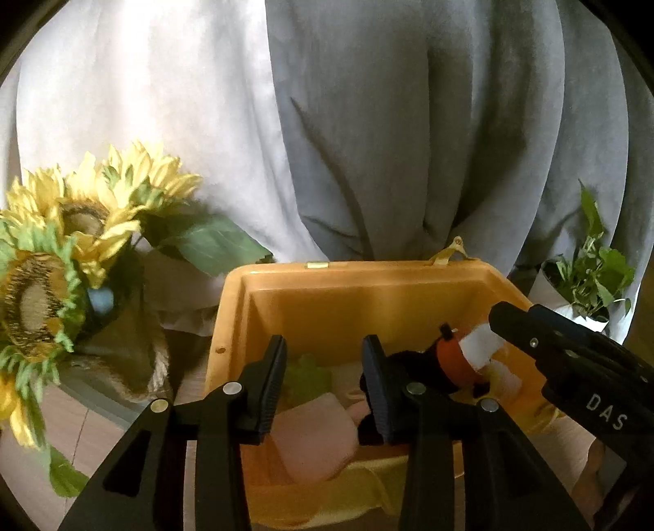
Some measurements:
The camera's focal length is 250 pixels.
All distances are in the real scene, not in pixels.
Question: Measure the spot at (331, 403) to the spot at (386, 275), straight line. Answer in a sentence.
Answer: Taking depth into account, the spot at (331, 403) and the spot at (386, 275) are 13.5 cm apart.

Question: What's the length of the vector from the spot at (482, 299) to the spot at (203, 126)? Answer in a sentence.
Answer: The direct distance between the spot at (482, 299) and the spot at (203, 126) works out to 33.7 cm.

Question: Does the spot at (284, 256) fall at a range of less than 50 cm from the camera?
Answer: yes

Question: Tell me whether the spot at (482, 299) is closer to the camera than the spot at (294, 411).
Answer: no

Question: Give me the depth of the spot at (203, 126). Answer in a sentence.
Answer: From the viewpoint of this photo, the spot at (203, 126) is 16.6 cm away.

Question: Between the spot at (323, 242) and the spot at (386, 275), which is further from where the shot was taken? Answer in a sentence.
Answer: Of the spot at (386, 275) and the spot at (323, 242), the one with the larger depth is the spot at (323, 242).

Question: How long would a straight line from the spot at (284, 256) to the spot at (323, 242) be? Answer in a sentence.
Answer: Taking depth into account, the spot at (284, 256) and the spot at (323, 242) are 7.8 cm apart.

